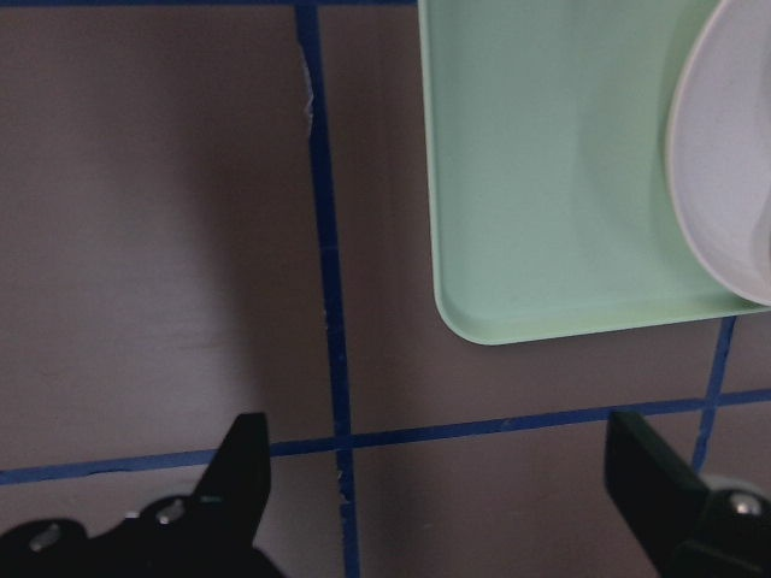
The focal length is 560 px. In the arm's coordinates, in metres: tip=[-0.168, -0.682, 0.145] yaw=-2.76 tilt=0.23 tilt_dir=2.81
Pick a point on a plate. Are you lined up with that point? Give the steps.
Plate: pixel (718, 135)
Going straight down, the gripper lands at: (374, 267)
Gap right in the picture: about 0.181 m
Gap up in the picture: about 0.061 m
Picture right, in the arm's axes = (cos(yaw), sin(yaw)) = (cos(-2.76), sin(-2.76)) = (-0.928, -0.372)
Picture up, in the arm's axes = (-sin(yaw), cos(yaw)) = (0.372, -0.928)
Move = gap right * picture right + gap up * picture up = 0.181 * (-0.928, -0.372) + 0.061 * (0.372, -0.928) = (-0.145, -0.124) m
Target = tip + move = (-0.168, -0.682) + (-0.145, -0.124) = (-0.313, -0.806) m
Distance to move = sqrt((-0.145)^2 + (-0.124)^2) = 0.191 m
Lined up (within 0.02 m)? 0.191 >= 0.02, so no
